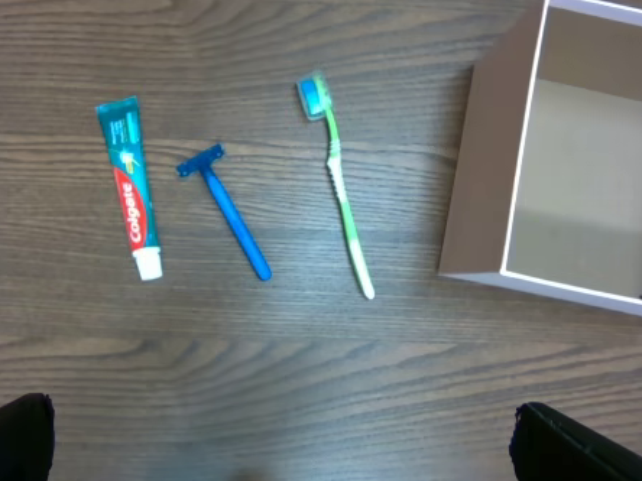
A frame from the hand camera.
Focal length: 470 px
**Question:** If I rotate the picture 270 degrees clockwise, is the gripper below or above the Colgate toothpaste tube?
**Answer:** Above

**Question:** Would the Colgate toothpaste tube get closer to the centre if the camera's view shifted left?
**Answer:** Yes

